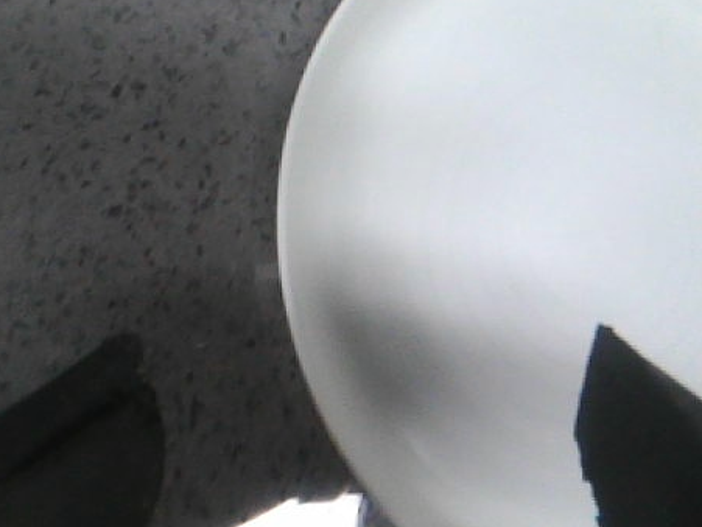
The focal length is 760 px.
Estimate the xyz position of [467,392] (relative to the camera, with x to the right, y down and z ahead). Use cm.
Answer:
(3.0, 3.3, 19.8)

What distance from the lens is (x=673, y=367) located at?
0.21m

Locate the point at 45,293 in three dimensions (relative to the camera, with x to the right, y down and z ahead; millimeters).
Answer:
(-69, 7, 178)

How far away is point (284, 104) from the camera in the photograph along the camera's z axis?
0.20 m

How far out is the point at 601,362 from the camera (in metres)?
0.11

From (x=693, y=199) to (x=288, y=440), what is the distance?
0.437 feet

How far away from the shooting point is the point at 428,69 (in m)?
0.20

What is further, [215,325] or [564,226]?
[564,226]

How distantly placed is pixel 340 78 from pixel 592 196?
80 mm

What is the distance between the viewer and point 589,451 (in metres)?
0.11

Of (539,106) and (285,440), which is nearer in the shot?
(285,440)

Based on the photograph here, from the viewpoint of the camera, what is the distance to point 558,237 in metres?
0.21

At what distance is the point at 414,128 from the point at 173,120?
0.203ft

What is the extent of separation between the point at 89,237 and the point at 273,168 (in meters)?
0.05

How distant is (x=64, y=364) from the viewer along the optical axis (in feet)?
0.58

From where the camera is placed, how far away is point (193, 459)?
0.597ft

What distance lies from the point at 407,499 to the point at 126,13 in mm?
136

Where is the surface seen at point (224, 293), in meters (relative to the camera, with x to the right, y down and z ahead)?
(-0.031, 0.007, 0.187)

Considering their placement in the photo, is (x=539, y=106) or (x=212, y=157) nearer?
(x=212, y=157)

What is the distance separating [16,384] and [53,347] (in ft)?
0.04

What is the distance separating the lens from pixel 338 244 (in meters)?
0.19
